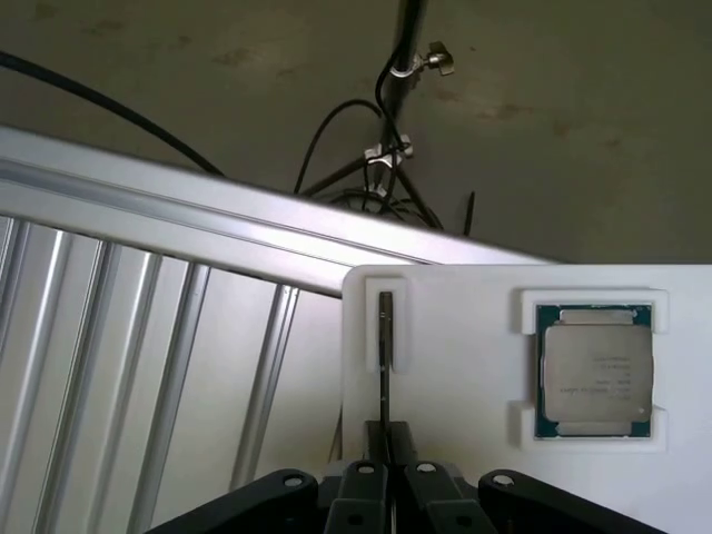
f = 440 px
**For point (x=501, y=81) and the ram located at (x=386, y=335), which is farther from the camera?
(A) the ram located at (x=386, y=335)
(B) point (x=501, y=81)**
(B)

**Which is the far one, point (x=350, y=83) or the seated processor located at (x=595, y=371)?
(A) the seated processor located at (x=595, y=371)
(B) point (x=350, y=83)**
(B)

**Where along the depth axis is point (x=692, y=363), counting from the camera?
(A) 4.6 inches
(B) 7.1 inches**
(B)

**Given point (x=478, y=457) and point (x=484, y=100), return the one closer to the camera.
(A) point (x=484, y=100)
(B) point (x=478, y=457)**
(B)

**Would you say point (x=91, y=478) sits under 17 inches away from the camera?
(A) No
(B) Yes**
(B)

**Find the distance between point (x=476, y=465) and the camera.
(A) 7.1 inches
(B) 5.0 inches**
(A)

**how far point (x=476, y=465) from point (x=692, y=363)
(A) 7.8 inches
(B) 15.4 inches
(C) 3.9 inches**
(C)

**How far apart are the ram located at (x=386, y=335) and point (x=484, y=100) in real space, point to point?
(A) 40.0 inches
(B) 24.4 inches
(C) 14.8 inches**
(A)

